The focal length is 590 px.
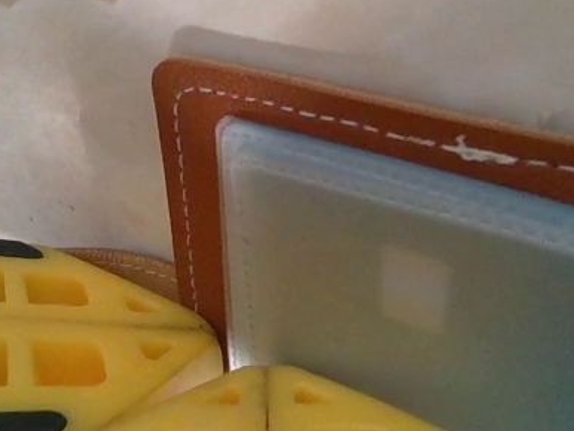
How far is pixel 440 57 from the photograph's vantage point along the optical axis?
0.212 feet

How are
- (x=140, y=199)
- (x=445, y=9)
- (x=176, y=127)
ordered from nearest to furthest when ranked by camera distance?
(x=445, y=9) → (x=176, y=127) → (x=140, y=199)

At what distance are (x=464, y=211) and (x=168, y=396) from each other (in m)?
0.050

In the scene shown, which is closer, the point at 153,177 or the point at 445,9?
the point at 445,9

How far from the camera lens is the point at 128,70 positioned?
0.091 meters

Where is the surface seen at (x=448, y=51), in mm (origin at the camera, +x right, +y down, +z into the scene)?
(18, -18, 64)

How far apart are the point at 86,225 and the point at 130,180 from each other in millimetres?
21

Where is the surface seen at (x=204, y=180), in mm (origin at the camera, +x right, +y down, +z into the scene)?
(-12, -5, 86)

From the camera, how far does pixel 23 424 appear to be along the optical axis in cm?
7.0

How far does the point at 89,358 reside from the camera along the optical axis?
89 millimetres

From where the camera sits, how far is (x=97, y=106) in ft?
0.325

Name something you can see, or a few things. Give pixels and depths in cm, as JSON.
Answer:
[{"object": "credit cards", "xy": [445, 318], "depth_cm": 7.4}]

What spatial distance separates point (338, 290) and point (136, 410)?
0.032 metres

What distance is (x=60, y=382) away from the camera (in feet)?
0.286

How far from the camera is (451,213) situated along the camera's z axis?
0.067 meters

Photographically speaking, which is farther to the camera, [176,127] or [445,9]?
[176,127]

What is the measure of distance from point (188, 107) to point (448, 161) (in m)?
0.037

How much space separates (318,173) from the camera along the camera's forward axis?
74 millimetres
